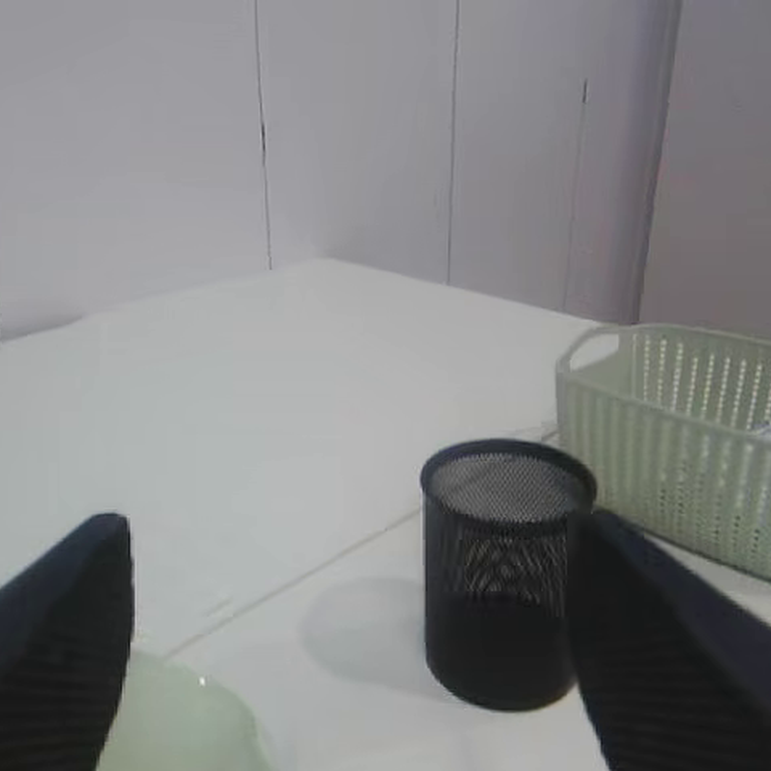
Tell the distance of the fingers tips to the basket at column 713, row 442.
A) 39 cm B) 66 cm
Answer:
A
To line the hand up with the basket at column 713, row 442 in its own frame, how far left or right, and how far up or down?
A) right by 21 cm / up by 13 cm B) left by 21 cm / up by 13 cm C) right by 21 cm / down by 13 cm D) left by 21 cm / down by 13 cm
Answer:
C
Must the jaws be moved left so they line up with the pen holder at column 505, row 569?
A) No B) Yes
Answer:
A
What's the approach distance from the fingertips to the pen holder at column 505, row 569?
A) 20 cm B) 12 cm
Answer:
A
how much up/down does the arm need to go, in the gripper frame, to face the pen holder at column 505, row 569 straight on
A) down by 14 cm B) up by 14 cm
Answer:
A
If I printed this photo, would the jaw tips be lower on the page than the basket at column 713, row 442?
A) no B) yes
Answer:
B
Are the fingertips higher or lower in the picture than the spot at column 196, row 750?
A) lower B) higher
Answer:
B
